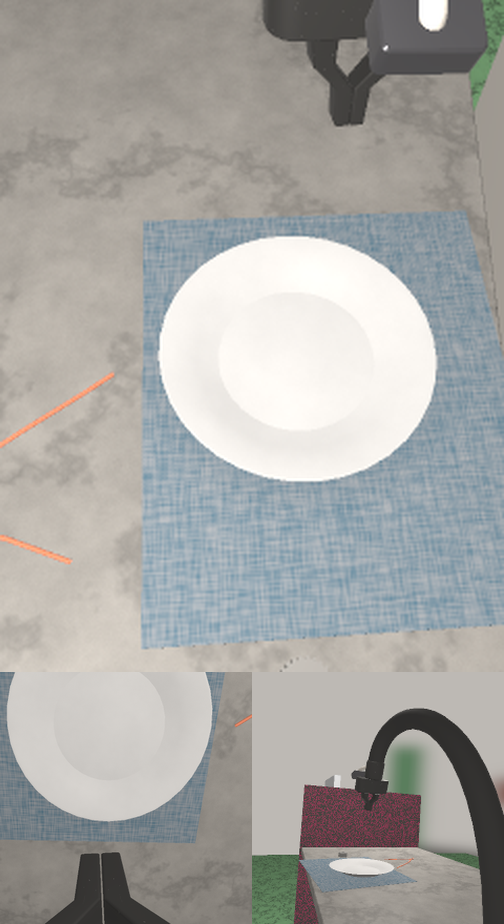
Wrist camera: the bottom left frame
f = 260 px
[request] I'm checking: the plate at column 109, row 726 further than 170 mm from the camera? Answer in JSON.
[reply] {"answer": true}
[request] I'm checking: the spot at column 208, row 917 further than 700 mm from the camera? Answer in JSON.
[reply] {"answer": false}
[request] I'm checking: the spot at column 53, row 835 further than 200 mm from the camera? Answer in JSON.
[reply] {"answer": true}
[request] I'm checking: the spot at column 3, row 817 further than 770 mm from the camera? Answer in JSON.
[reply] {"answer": false}
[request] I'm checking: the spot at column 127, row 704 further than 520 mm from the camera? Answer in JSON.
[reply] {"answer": false}
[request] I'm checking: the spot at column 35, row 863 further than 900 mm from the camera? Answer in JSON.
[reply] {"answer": false}
